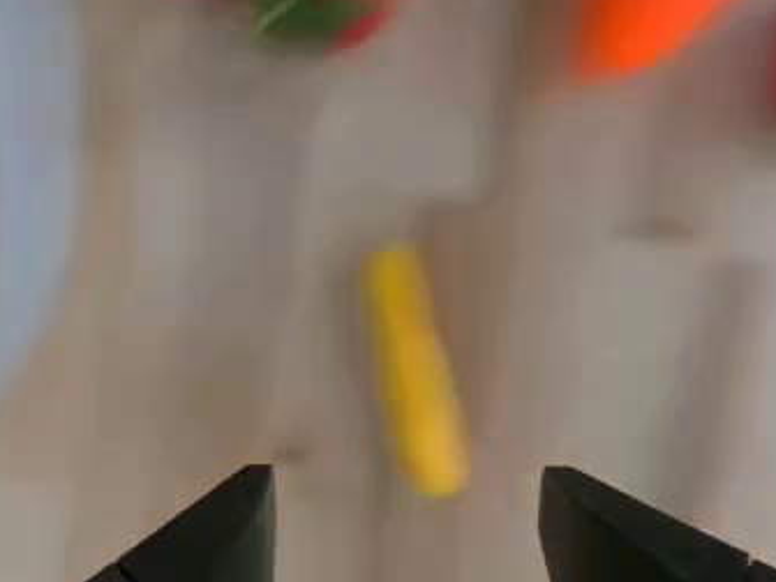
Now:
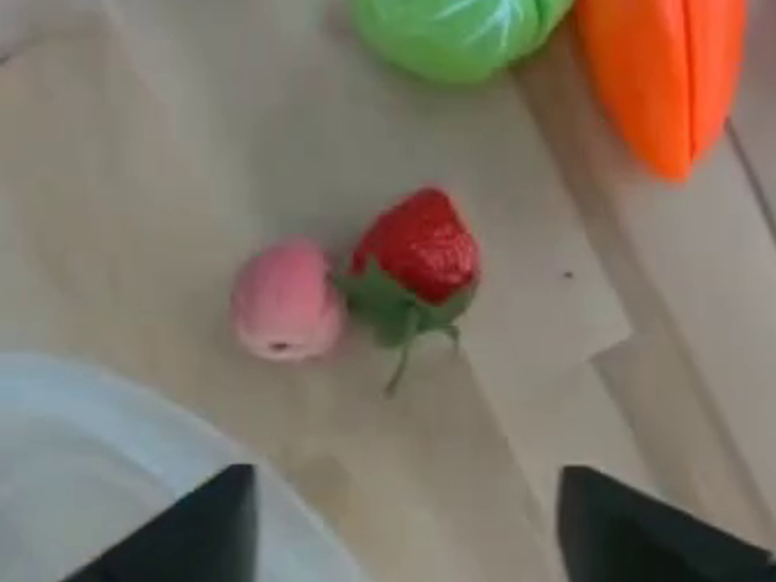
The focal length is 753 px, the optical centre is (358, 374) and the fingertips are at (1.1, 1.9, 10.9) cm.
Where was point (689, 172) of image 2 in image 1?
[604, 82]
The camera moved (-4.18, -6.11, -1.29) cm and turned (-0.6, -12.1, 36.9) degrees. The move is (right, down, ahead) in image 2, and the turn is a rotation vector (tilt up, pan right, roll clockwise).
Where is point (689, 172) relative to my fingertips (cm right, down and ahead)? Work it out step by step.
In image 1: (604, 82)
Lens distortion: small
Without the rotation = (604, 82) rotated by (0.6, 12.1, -36.9) degrees = (531, -93)
Disparity in y = -93 - 172 = -265 px
Pixels from centre = -93 - 374 = -467 px
Depth = (focal length · move down - pixels from centre · move ahead) / disparity = (753 · (-6.11) - (-467) · (-1.29)) / (-265) = (-4600.83 - 602.43) / (-265) = -5203.26 / (-265) = 19.6 cm
Right of the camera = (x - centre x) · depth / focal length = (689 - 358) · 19.6 / 753 = 8.6 cm
Down from the camera = (y - centre y) · depth / focal length = (172 - 374) · 19.6 / 753 = -5.3 cm
From the fingertips = (right, down, depth) - fingertips = (8.6, -5.3, 19.6) - (1.1, 1.9, 10.9) = (7.5, -7.2, 8.7) cm
Is that point where the fingertips would close? no
